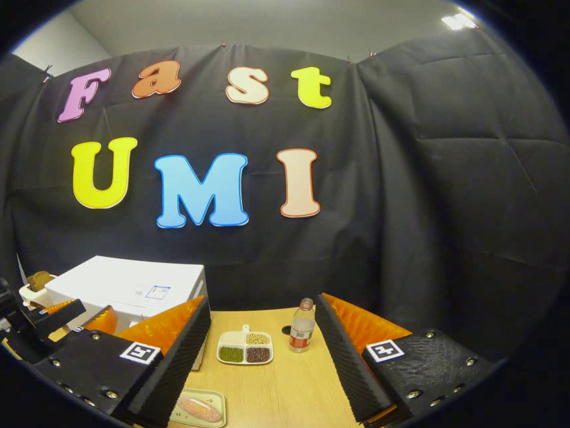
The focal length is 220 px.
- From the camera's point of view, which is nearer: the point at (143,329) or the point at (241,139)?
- Checking the point at (143,329) against the point at (241,139), the one with less depth is the point at (143,329).
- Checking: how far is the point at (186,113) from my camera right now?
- From the viewpoint of this photo, the point at (186,113) is 67.3 centimeters away.
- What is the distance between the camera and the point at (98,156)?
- The point at (98,156) lies at roughly 57.0 centimeters from the camera.
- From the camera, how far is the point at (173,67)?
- The point at (173,67) lies at roughly 62.4 centimeters from the camera.
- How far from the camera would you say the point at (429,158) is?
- The camera is separated from the point at (429,158) by 54.7 centimeters.
